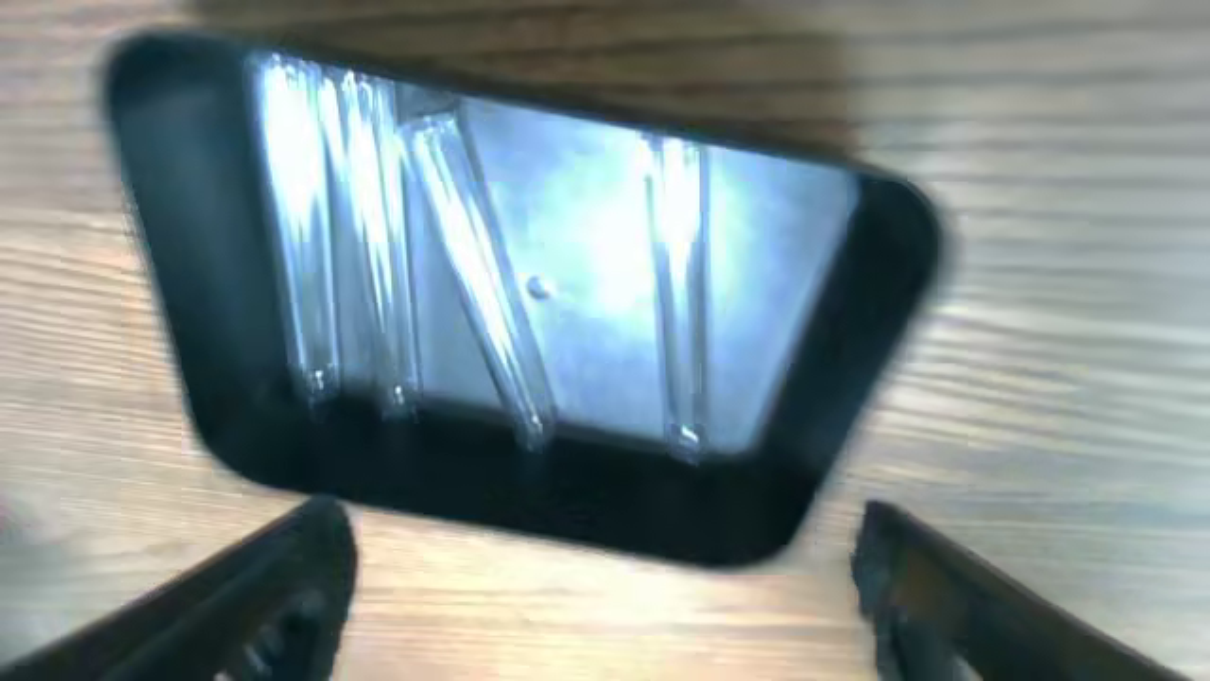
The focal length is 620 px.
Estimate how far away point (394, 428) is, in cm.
21.5
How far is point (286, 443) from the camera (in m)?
0.201
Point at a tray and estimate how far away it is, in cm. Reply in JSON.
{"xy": [568, 502], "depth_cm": 20.5}
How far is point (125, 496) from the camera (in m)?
0.266
